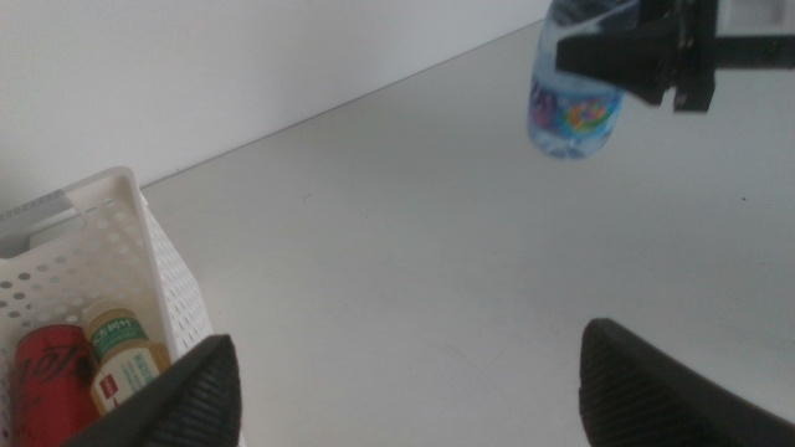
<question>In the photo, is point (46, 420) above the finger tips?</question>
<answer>nope</answer>
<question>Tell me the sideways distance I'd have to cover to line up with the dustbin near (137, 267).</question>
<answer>left by 23 cm</answer>
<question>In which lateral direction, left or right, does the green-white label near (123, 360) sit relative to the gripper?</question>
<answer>left</answer>
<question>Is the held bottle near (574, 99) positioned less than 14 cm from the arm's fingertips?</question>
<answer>nope</answer>
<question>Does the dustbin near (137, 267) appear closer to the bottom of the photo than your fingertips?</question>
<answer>nope</answer>
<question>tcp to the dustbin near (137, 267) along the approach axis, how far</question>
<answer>35 cm</answer>
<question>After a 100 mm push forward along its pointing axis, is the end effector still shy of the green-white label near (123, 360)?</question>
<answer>yep</answer>
